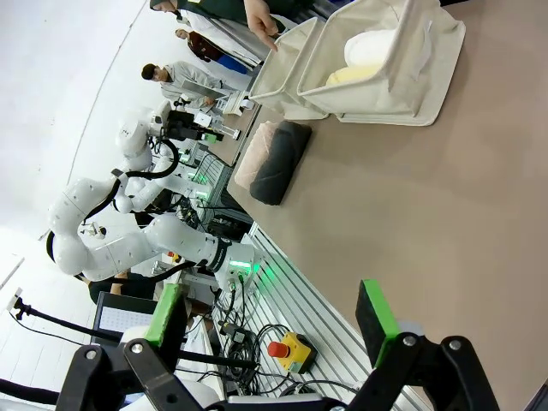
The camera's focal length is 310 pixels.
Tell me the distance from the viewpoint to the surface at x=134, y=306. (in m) 1.26
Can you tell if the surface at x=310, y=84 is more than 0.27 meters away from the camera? yep
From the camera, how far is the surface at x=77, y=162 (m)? 4.34
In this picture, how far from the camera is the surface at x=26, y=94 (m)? 3.71
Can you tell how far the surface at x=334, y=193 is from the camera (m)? 0.59
